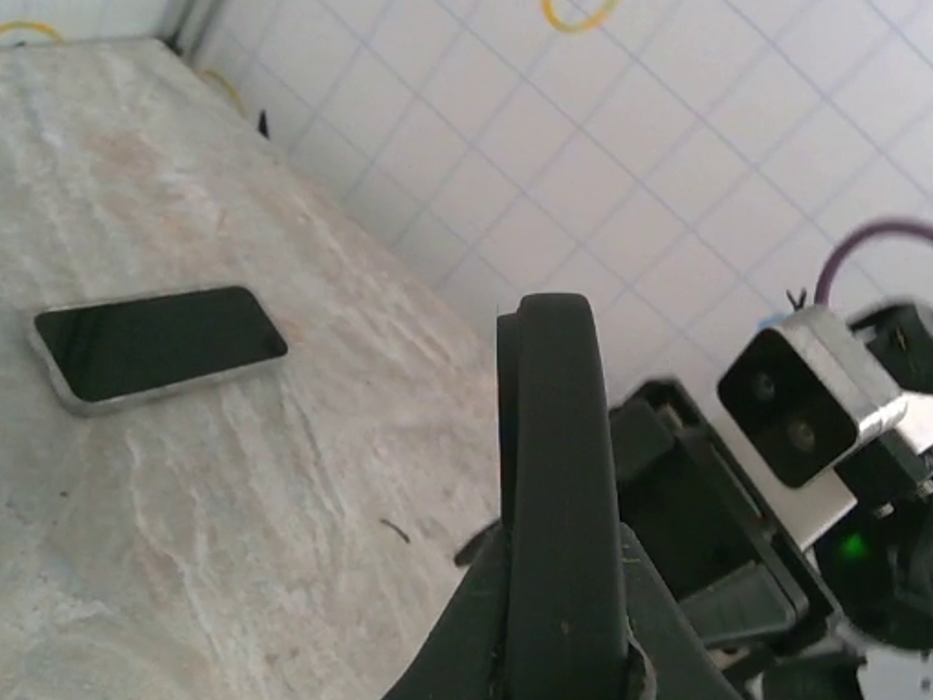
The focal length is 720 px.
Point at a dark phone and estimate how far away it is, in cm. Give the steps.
Location: (131, 347)
Endpoints: (53, 359), (275, 328)
Apparent size = √((275 - 53)² + (359 - 328)²) = 224 px
True size ≈ 14.1 cm
Depth = focal length × true size / apparent size = 720 × 14.1 / 224 = 45.3 cm
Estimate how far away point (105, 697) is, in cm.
32.8
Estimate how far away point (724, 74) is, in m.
0.63
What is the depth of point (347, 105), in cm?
73.1
